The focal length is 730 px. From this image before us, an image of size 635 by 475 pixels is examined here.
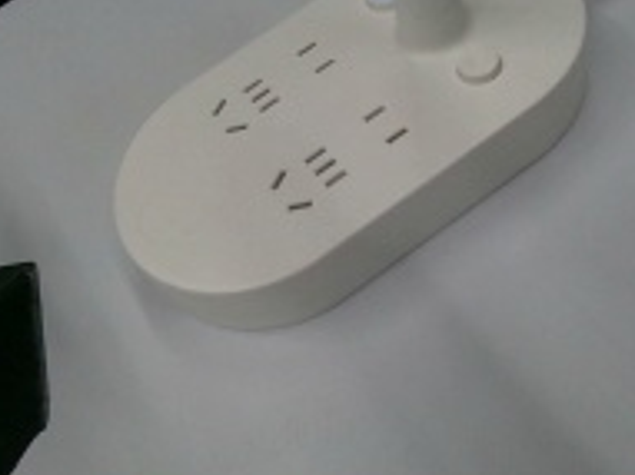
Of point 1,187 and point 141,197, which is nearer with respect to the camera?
point 141,197

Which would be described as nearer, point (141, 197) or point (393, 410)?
point (393, 410)

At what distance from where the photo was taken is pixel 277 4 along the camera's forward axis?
0.34 metres

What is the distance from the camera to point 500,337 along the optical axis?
223 millimetres

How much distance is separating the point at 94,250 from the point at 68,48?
0.13m

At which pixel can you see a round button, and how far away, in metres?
(477, 68), 0.238 metres

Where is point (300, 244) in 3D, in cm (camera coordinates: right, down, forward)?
(-0.5, 0.2, 22.6)

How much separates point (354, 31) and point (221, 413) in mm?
145

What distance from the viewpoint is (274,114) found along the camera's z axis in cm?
25.7

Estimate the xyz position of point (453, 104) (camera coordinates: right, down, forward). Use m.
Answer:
(0.045, -0.044, 0.237)

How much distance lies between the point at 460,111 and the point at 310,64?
2.44 inches

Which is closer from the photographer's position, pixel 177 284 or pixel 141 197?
pixel 177 284

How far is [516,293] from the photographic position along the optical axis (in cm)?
22.9

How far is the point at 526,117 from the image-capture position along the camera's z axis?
23.0 cm

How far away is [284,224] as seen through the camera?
0.757 ft

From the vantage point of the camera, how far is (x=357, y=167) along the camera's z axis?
9.24 inches

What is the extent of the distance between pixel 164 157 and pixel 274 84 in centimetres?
4.8

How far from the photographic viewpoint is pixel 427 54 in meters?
0.25
